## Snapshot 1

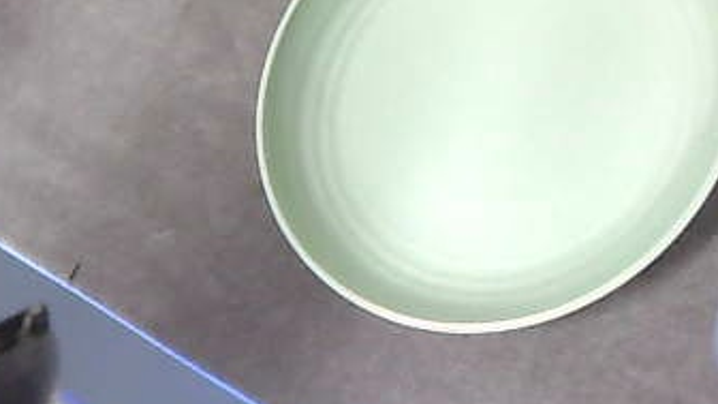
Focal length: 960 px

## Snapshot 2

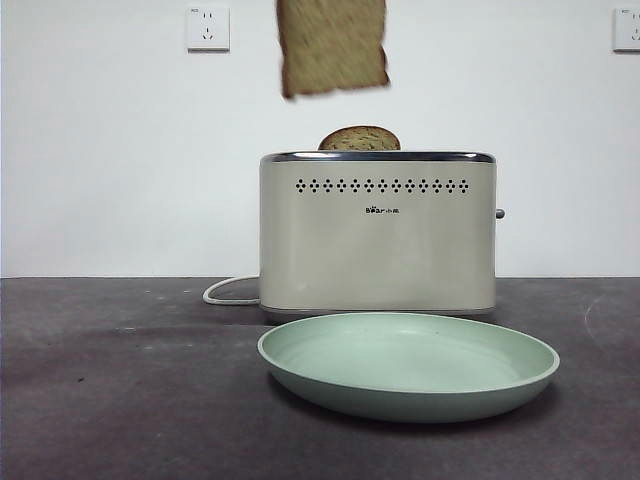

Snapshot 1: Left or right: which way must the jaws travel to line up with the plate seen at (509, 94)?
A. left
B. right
B.
